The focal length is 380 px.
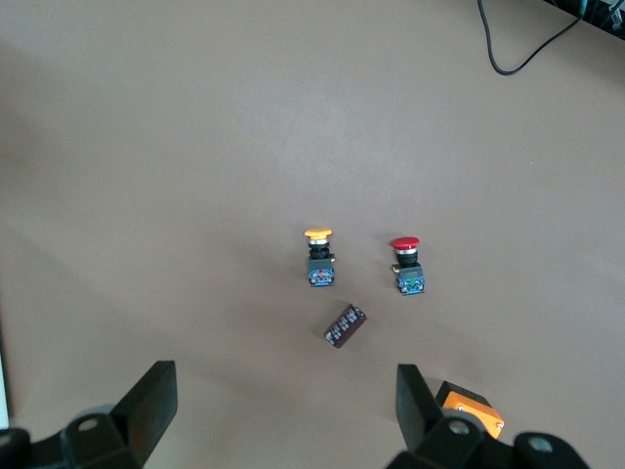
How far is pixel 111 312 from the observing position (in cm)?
57.6

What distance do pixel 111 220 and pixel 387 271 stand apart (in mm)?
415

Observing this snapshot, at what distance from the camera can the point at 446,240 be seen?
545mm

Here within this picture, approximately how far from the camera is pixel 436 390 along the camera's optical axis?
0.571m

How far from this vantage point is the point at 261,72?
0.528m

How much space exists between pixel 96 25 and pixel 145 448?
1.979 feet

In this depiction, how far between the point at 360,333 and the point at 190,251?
28.1 centimetres

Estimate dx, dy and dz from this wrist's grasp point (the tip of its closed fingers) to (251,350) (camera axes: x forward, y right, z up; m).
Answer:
(0.411, -0.086, -0.114)

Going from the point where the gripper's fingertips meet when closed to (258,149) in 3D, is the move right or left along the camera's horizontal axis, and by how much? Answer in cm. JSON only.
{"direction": "left", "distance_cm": 7.0}

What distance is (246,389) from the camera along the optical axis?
0.582 m

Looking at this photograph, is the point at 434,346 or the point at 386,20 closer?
the point at 386,20

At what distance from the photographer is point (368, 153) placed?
21.07 inches

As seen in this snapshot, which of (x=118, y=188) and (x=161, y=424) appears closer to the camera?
(x=161, y=424)

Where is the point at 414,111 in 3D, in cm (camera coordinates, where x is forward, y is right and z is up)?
(52.6, 13.9, 17.3)

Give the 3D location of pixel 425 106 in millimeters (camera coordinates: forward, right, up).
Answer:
(525, 154, 181)

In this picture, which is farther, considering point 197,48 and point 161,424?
point 197,48

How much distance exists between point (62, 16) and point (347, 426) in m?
0.732

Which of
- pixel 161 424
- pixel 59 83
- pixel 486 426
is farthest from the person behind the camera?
pixel 59 83

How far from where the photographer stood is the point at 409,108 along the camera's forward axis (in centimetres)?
52.6

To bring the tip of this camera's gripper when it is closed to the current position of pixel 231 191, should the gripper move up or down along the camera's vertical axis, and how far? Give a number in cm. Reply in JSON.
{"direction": "up", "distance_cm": 12.5}

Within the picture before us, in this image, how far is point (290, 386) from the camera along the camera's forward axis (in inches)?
22.79

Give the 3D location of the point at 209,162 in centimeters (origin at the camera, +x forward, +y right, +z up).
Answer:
(54.5, -15.2, 10.6)

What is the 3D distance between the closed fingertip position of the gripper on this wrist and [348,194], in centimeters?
40.1

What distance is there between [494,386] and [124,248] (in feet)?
1.952

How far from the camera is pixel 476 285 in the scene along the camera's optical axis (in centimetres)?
55.1

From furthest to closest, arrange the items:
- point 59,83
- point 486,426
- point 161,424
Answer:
1. point 59,83
2. point 486,426
3. point 161,424

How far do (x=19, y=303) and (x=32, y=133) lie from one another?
0.261m
